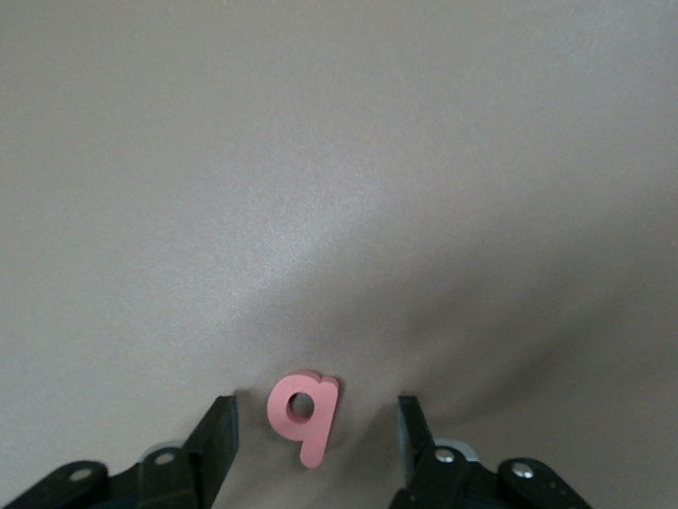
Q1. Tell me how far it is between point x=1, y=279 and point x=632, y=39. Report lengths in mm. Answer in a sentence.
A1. My estimate is 272 mm.

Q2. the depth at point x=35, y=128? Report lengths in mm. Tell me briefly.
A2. 168 mm.

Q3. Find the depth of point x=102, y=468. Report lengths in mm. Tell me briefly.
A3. About 107 mm.

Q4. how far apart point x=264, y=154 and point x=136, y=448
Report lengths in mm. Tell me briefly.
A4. Estimated: 128 mm.

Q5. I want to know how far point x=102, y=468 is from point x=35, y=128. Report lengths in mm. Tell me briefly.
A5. Around 140 mm, point to point.

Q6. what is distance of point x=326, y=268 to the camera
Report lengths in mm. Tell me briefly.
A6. Approximately 163 mm.

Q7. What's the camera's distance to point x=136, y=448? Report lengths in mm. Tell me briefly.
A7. Approximately 163 mm.

